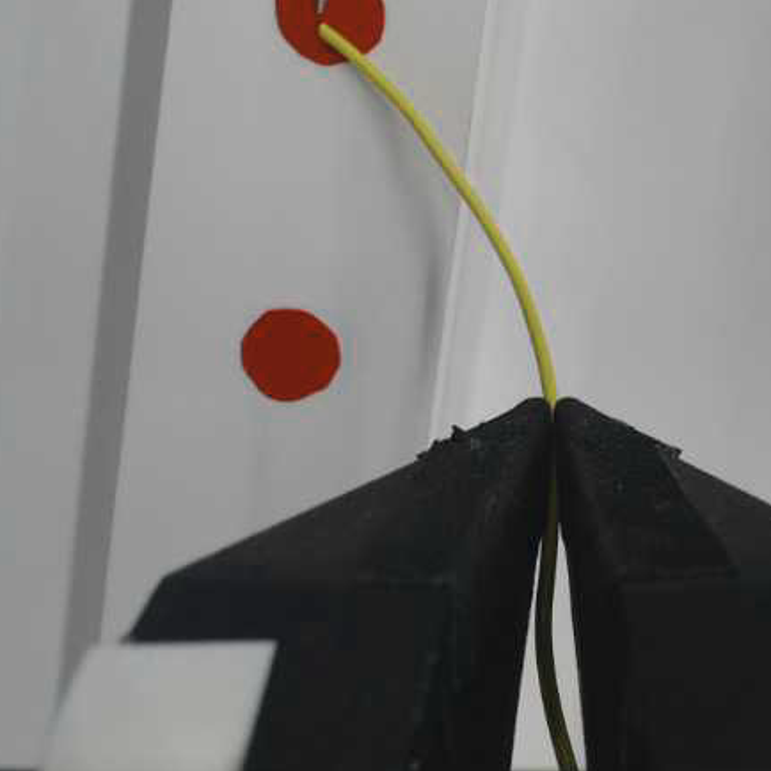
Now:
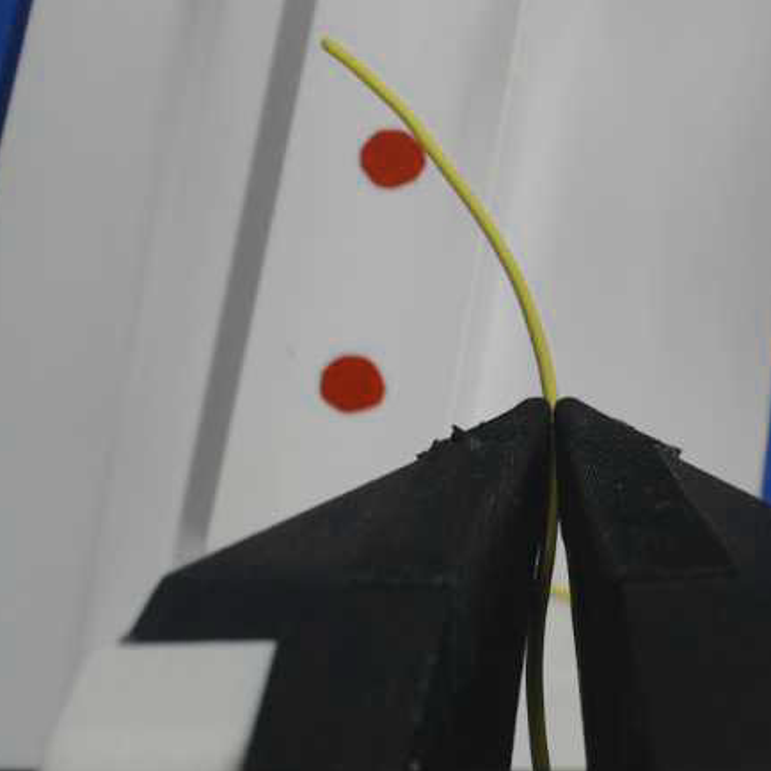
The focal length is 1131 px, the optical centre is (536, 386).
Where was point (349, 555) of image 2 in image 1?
on the gripper
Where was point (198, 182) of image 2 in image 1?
[16, 354]
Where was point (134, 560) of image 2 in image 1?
out of view
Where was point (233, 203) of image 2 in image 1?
[71, 384]
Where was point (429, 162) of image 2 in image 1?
[348, 355]
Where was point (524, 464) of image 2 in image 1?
on the gripper
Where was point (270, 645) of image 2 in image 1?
on the gripper
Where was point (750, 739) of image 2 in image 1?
on the gripper
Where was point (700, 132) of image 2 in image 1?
[765, 243]
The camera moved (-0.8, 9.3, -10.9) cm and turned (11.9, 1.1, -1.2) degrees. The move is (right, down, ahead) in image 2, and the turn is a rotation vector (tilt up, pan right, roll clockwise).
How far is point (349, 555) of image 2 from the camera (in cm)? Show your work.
In image 1: it moves with the camera, so can't triangulate
Depth ~ 8.2 cm
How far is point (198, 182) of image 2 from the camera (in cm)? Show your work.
In image 1: (16, 354)
Lens distortion: small
With the camera's turn undone = (16, 354) rotated by (-11.9, -1.1, 1.2) degrees = (-20, 580)
Shift in y = 580 - 182 = 398 px
Pixels from centre = 580 - 386 = 194 px
Depth = (focal length * move down - pixels from centre * move ahead) / shift = (1131 * 9.3 - 194 * (-10.9)) / 398 = (10518.3 - (-2114.6)) / 398 = 12632.9 / 398 = 31.7 cm
